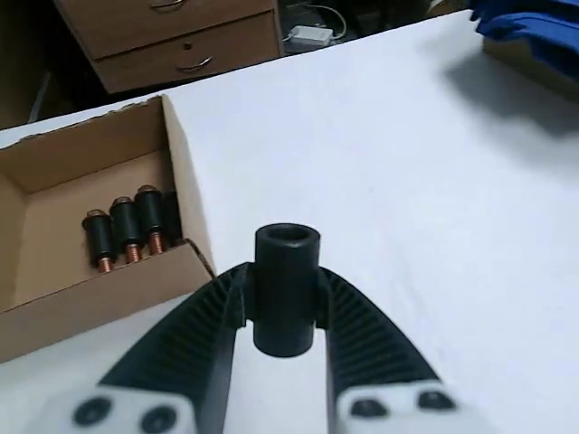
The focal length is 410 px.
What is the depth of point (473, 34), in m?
0.363
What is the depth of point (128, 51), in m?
0.991
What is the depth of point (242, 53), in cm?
105.3
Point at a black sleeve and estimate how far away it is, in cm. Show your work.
Position in the image: (287, 249)
Opposite edges: (280, 223), (289, 357)
Size in pixels = sqrt((289 - 280)**2 + (357 - 223)**2) = 134 px
Real size ~ 4.4 cm
Depth = focal length * real size / size in pixels = 410 * 4.4 / 134 = 13.5 cm
